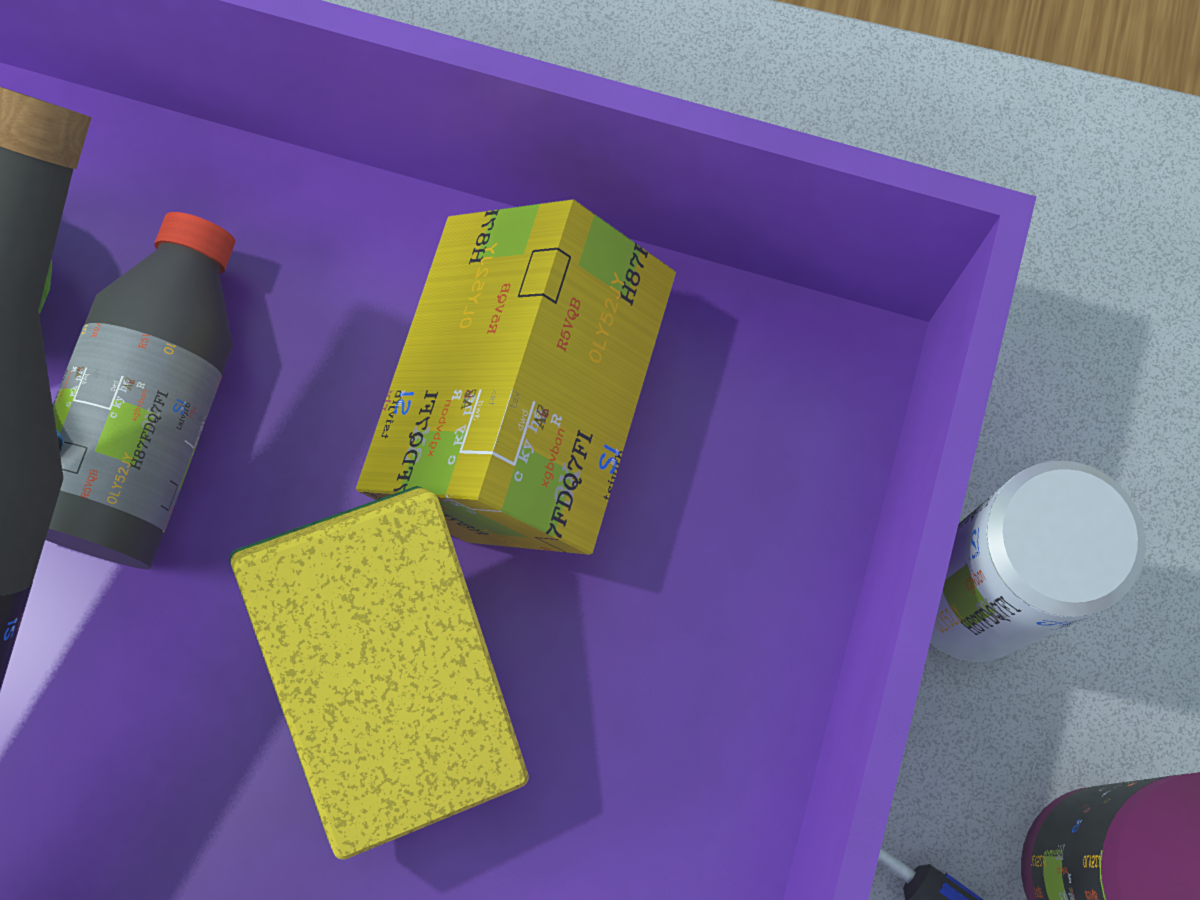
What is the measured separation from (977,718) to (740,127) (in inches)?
10.12

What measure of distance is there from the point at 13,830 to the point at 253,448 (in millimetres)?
177

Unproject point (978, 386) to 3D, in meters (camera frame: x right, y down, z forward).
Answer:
(0.132, -0.022, 0.552)

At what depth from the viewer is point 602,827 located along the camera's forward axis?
2.054 ft

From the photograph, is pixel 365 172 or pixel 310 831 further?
pixel 365 172

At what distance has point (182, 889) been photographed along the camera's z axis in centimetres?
61.7

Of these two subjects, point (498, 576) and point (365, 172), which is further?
point (365, 172)

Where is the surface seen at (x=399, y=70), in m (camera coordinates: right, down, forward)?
(-0.075, -0.143, 0.596)

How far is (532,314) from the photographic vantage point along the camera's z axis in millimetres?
580

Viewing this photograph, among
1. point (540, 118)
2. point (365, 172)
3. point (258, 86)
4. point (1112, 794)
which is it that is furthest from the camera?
point (365, 172)

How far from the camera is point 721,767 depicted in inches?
24.91

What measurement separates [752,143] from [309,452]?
0.227 m

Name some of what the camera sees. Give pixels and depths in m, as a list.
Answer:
- box [521,375]: 0.574 m
- sponge [380,669]: 0.558 m

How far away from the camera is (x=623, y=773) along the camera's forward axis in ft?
2.071

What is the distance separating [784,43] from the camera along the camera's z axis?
0.716 metres

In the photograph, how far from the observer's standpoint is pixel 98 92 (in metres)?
0.701

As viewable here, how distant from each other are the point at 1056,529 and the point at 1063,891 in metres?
0.144

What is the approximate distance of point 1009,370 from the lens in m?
0.680
